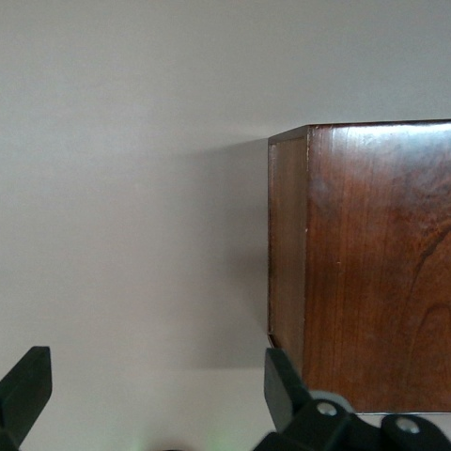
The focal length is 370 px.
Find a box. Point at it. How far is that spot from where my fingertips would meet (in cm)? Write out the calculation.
Where the fingertips would meet: pixel (157, 367), depth ~ 16.4 cm
Box: pixel (384, 272), depth ~ 40.5 cm
Forward = object depth - fingertip depth = 40.5 - 16.4 = 24.1 cm
Right of the fingertips ~ 23.9 cm
Down from the fingertips ~ -1.4 cm
Straight-line distance = sqrt(forward**2 + right**2 + down**2) = sqrt(24.1**2 + 23.9**2 + (-1.4)**2) = 34.0 cm
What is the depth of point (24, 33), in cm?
57.6
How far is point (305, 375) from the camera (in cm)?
43.1
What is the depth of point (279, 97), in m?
0.578
